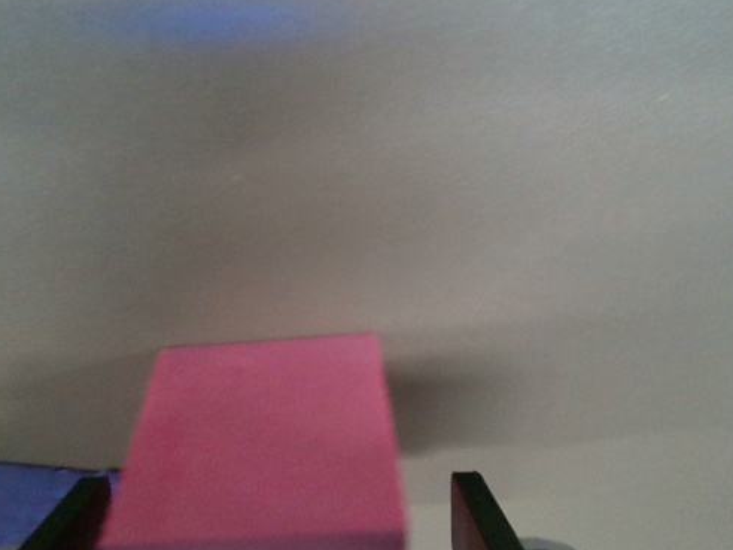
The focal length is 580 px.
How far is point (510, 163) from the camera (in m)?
0.130
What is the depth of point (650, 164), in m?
0.130
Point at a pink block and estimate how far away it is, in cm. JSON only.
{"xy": [259, 503], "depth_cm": 11.4}
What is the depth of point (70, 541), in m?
0.124
